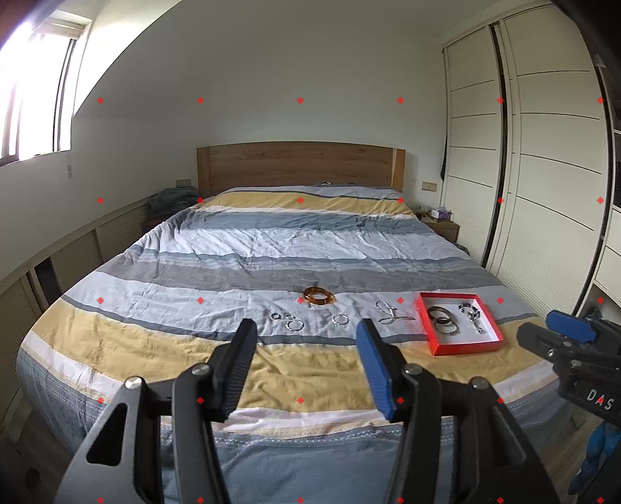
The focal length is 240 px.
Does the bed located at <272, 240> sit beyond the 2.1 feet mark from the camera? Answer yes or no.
Yes.
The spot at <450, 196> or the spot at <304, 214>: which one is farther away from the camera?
spot at <450, 196>
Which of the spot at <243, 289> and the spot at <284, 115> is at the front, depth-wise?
spot at <243, 289>
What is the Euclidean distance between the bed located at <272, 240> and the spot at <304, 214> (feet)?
1.6
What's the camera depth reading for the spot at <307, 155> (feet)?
6.2
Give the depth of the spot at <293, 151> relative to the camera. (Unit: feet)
6.2
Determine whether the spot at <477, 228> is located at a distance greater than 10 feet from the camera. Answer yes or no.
No.
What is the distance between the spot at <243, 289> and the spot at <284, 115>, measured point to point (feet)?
5.8
